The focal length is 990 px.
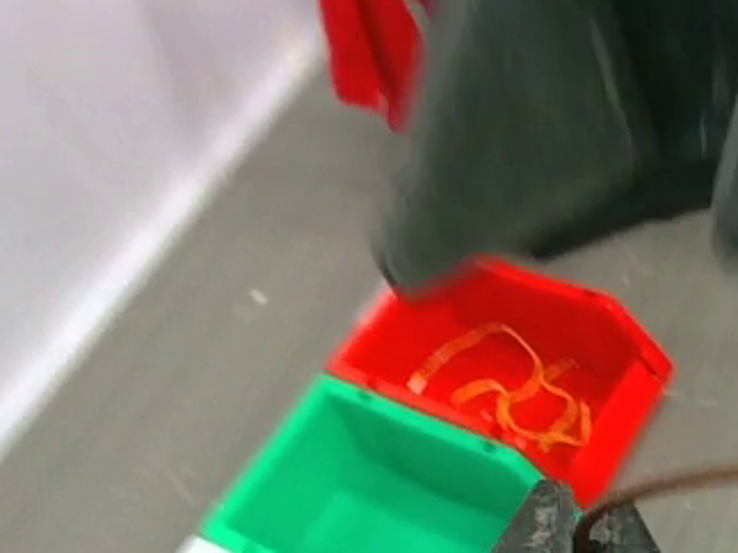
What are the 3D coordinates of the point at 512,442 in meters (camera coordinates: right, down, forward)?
(0.084, 0.096, 0.569)

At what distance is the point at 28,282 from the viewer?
79.2 cm

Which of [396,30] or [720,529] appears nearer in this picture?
[720,529]

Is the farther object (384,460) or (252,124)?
(252,124)

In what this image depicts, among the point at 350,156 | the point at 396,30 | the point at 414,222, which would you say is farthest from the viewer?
the point at 350,156

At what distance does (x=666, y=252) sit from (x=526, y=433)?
0.601 ft

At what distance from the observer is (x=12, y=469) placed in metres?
0.750

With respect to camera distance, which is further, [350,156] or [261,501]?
[350,156]

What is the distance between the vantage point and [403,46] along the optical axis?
70.3 cm

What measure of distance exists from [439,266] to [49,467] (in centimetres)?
62.5

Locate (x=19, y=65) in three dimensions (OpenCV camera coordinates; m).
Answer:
(-0.230, -0.141, 0.759)

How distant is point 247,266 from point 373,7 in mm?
240

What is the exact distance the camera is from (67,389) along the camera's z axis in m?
0.787

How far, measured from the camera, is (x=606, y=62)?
0.642 ft

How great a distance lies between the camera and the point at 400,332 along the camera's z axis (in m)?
0.665

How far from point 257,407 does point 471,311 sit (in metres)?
0.167

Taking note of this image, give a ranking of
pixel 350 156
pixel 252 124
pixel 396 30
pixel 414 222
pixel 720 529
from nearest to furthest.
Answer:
pixel 414 222
pixel 720 529
pixel 396 30
pixel 350 156
pixel 252 124

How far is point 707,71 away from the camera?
0.192 meters

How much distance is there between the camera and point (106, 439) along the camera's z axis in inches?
29.32

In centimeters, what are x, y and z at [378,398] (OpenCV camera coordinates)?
(0.7, 7.3, 60.0)

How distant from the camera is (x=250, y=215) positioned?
0.863 metres

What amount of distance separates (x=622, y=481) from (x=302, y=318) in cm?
28.3

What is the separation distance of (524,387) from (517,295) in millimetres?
65
